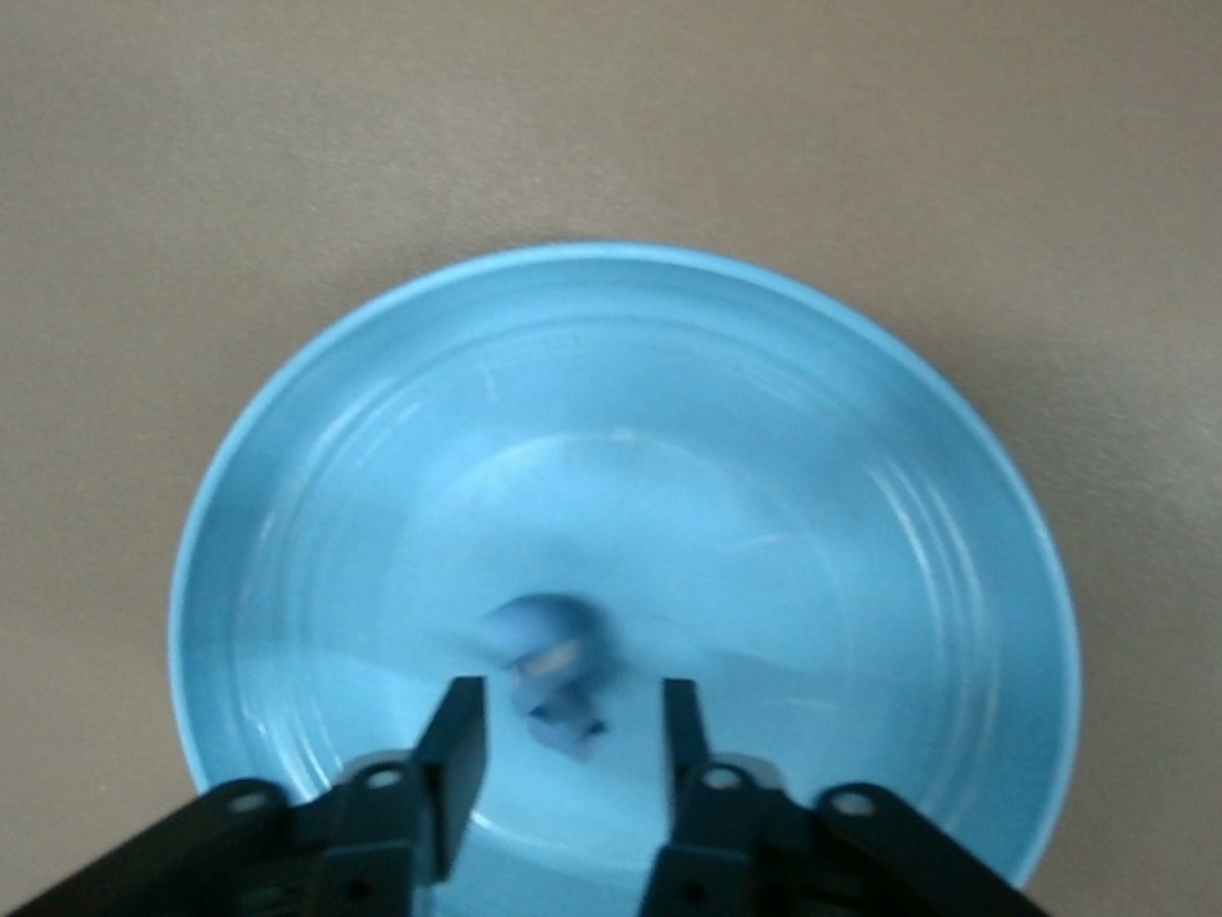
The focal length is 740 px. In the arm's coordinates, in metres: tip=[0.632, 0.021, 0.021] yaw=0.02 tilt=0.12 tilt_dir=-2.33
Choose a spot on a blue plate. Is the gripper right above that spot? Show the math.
Blue plate: pixel (663, 434)
Where the gripper would land: (579, 712)
Offset right in the picture ≈ 0.020 m
Offset up in the picture ≈ 0.069 m
Picture right, in the arm's axes = (cos(yaw), sin(yaw)) = (cos(0.02), sin(0.02)) = (1.000, 0.020)
Picture up, in the arm's axes = (-sin(yaw), cos(yaw)) = (-0.020, 1.000)
Move = offset right × picture right + offset up × picture up = 0.020 × (1.000, 0.020) + 0.069 × (-0.020, 1.000) = (0.019, 0.069) m
Target = tip + move = (0.632, 0.021) + (0.019, 0.069) = (0.651, 0.090) m
Length of the move = √(0.019² + 0.069²) = 0.072 m
Lined up (within 0.02 m)? 0.072 ≥ 0.02, so no
